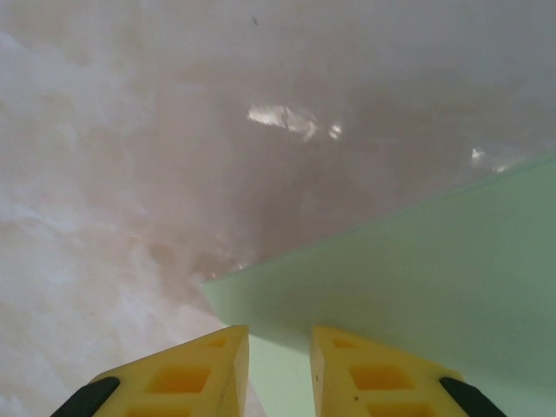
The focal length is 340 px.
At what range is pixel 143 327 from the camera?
115 millimetres

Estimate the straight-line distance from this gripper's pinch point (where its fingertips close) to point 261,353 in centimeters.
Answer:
1.3

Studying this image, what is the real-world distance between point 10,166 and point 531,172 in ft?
0.49

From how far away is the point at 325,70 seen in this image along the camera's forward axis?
0.248 feet

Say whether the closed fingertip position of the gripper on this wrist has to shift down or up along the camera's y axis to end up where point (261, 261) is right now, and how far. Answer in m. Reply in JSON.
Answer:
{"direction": "up", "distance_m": 0.022}

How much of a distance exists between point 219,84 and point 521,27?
6.4 cm

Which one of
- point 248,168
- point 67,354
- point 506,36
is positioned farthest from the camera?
point 67,354

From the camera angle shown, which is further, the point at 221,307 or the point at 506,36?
the point at 221,307

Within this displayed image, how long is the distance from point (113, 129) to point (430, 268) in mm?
92

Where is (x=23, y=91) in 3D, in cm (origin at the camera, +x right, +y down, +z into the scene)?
(-7.8, -3.7, 10.3)

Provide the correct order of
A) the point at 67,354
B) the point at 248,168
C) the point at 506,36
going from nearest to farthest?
the point at 506,36 → the point at 248,168 → the point at 67,354

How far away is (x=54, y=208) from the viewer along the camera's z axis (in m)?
0.11

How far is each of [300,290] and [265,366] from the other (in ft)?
0.10

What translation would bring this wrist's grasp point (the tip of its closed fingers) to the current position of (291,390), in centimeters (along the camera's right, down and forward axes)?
(0.3, 1.9, 1.0)

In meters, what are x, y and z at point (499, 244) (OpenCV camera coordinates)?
(0.049, 0.007, 0.075)

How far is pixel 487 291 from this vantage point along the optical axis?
78 millimetres

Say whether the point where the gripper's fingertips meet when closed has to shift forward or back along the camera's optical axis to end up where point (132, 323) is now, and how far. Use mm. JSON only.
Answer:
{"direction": "forward", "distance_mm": 23}

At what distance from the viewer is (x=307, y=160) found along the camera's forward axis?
8.3 cm

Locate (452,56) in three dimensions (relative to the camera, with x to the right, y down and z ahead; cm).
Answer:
(3.5, -3.1, 6.8)

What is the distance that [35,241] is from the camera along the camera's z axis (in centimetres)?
12.0

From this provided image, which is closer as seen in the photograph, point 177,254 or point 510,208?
point 510,208

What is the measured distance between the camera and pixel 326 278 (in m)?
0.09

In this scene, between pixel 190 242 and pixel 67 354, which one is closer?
pixel 190 242

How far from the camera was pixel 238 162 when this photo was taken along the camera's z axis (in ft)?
0.29

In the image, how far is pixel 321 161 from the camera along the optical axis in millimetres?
81

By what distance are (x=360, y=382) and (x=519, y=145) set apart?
58 mm

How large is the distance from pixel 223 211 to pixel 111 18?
0.190 ft
